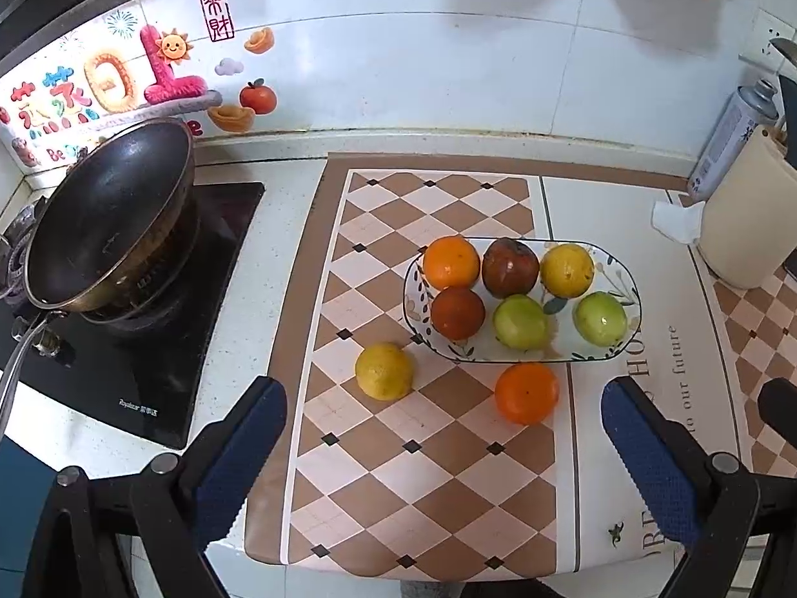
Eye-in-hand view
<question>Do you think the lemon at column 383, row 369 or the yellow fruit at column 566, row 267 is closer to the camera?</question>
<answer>the lemon</answer>
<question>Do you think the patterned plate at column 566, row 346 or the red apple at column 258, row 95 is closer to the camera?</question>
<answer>the patterned plate</answer>
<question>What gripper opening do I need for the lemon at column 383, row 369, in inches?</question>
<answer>2.2 in</answer>
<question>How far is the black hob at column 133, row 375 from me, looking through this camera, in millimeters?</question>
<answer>376 mm</answer>
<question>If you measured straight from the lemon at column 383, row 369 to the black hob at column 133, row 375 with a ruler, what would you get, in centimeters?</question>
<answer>34.3 cm</answer>
